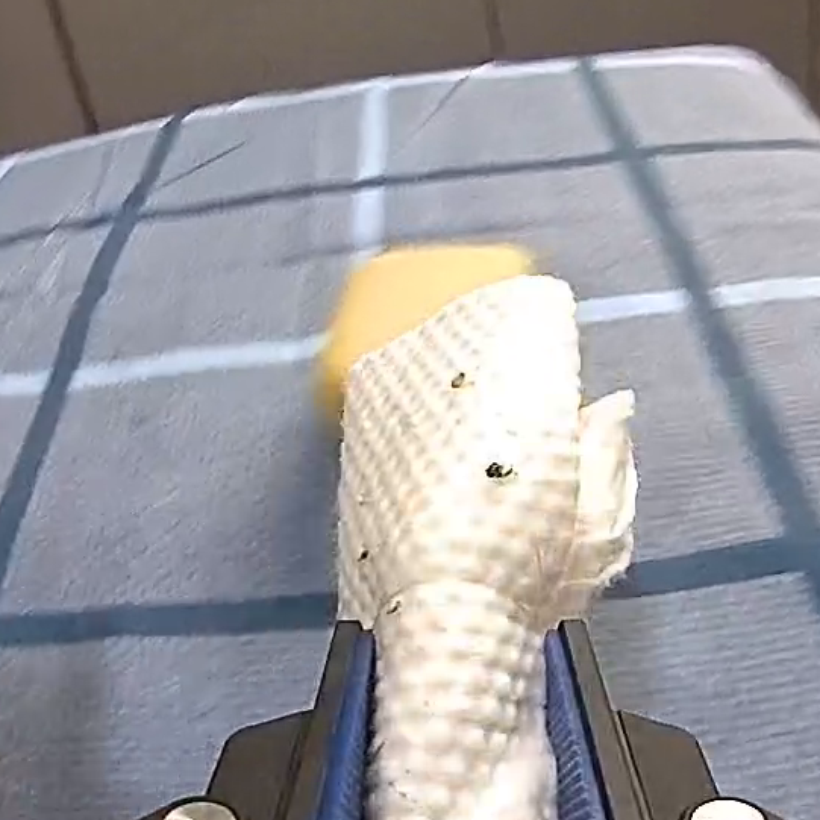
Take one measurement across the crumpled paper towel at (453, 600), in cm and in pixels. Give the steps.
Real size ≈ 3.7 cm
Opposite edges: (337, 606), (597, 593)
Size in pixels = √((597 − 337)² + (606 − 593)²) = 260 px
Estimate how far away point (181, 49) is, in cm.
138.7
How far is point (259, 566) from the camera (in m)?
0.223
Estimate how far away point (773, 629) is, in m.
0.187
